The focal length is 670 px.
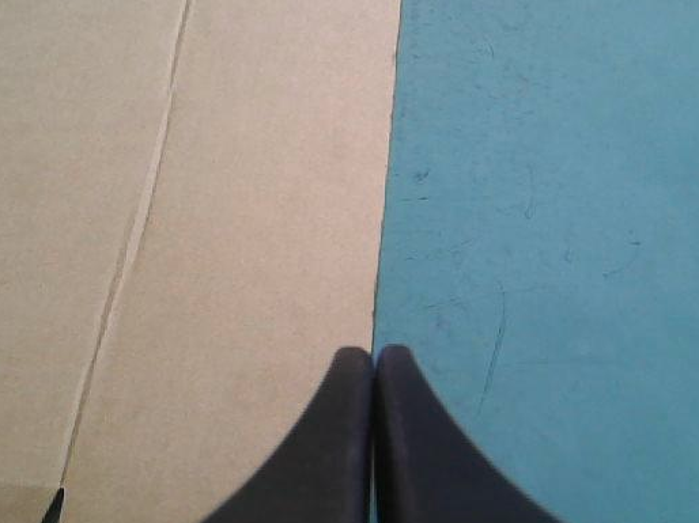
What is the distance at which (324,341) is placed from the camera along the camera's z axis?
0.834 feet

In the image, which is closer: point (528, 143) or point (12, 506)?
point (12, 506)

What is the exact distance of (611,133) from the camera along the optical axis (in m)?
0.285

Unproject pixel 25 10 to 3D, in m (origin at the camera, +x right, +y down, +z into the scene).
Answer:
(-0.154, -0.120, 0.318)

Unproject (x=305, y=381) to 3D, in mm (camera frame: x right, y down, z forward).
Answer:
(-16, 43, 249)

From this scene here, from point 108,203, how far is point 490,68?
0.578 ft

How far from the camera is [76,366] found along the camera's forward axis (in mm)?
253

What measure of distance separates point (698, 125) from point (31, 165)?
0.284 m

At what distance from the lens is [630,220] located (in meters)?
0.269

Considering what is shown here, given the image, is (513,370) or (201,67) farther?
(201,67)

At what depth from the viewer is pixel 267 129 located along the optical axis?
11.41 inches

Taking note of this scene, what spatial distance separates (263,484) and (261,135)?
0.226m

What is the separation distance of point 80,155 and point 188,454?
13.5 cm

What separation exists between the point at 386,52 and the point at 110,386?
0.183m

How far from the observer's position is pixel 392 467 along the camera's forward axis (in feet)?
0.281

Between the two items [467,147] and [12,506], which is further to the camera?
[467,147]

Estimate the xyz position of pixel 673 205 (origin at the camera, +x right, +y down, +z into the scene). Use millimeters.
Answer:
(131, -23, 271)

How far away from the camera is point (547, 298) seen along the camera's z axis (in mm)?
258

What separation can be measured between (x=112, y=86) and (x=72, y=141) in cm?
3.2

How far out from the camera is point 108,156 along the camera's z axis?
287mm

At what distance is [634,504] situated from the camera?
23.1 centimetres
